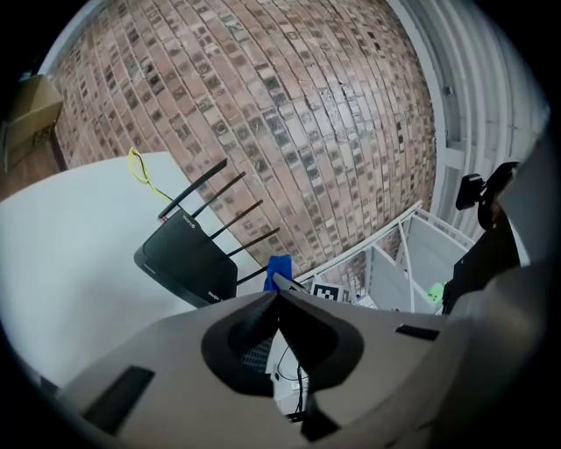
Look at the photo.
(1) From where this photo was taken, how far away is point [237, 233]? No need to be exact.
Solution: ~62 cm
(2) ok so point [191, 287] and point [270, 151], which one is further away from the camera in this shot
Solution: Point [270, 151]
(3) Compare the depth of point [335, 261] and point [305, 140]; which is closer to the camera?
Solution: Point [305, 140]
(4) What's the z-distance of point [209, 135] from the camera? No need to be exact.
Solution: ~40 cm
